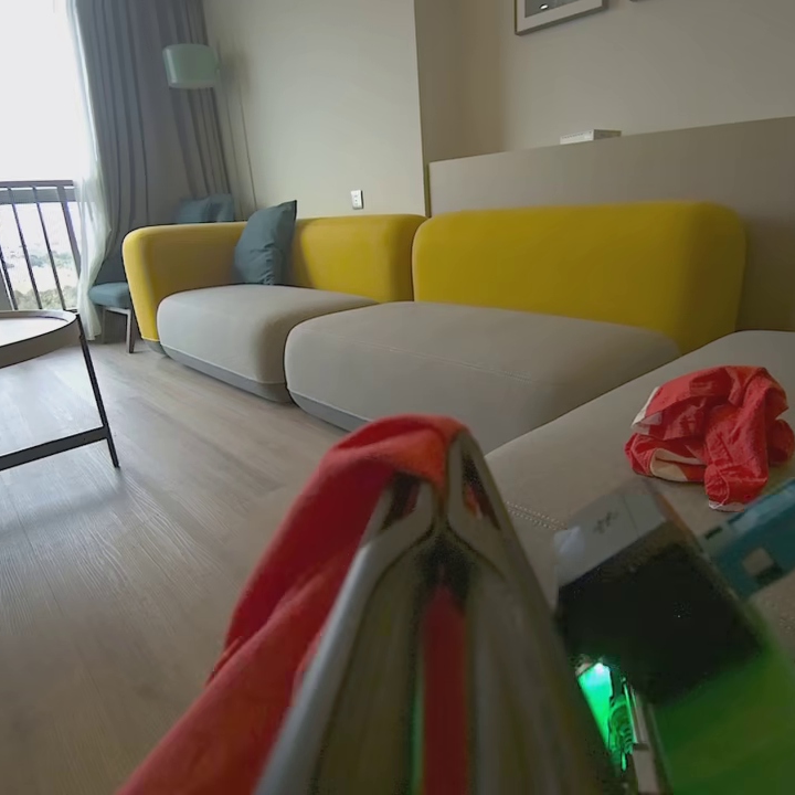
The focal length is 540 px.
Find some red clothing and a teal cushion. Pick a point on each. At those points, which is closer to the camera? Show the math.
Red clothing: at (709, 437), depth ~ 57.2 cm
Teal cushion: at (263, 250), depth ~ 246.4 cm
Depths: 57.2 < 246.4
Answer: red clothing
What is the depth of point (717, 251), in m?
1.328
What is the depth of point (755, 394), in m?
0.557
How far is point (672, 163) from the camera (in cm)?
156.4
